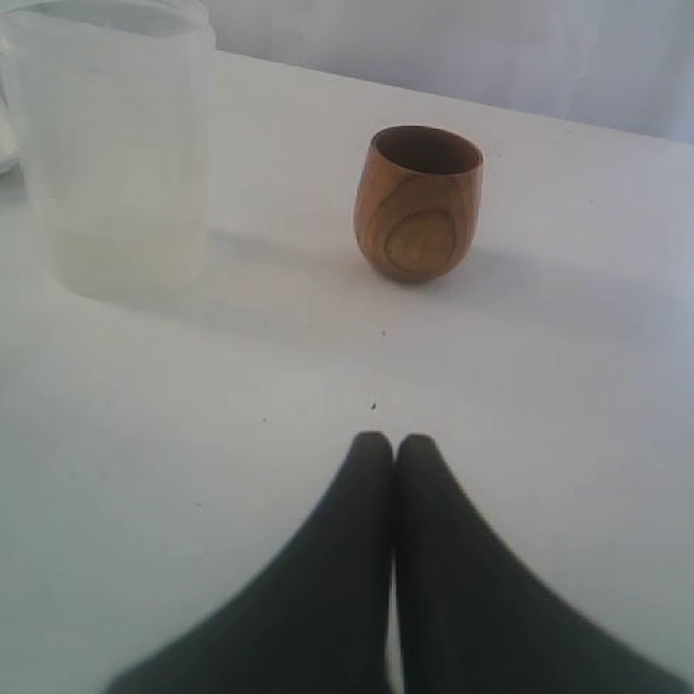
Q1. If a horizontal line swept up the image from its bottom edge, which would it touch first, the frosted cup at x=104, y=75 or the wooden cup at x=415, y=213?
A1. the wooden cup

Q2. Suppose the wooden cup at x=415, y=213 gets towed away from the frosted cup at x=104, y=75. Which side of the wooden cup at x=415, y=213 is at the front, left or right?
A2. right

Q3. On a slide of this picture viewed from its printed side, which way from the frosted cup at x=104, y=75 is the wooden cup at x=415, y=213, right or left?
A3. right

